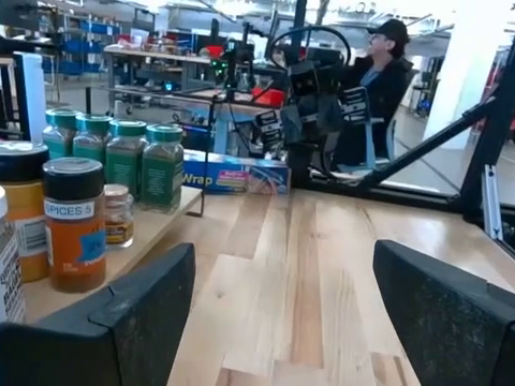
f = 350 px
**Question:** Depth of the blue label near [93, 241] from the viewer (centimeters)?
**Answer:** 28.2

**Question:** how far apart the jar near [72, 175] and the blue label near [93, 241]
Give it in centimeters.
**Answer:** 5.9

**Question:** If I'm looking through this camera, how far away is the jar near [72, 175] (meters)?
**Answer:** 0.255

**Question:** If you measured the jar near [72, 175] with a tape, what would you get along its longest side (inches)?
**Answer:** 4.4

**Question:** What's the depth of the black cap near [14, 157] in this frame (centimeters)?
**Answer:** 25.7

